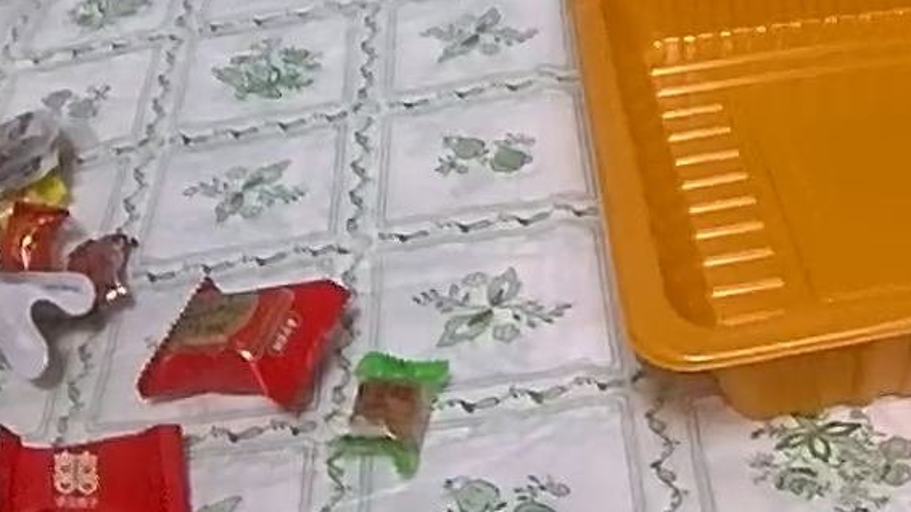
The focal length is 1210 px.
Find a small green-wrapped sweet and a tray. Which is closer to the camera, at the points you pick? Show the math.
Small green-wrapped sweet: pixel (391, 393), depth ≈ 37.2 cm
Tray: pixel (902, 131), depth ≈ 46.3 cm
Compare the depths: 37.2 < 46.3
Answer: small green-wrapped sweet
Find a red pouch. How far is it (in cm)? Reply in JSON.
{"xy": [105, 495], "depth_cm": 34.4}
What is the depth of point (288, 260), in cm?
44.8
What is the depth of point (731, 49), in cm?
51.4
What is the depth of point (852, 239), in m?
0.421
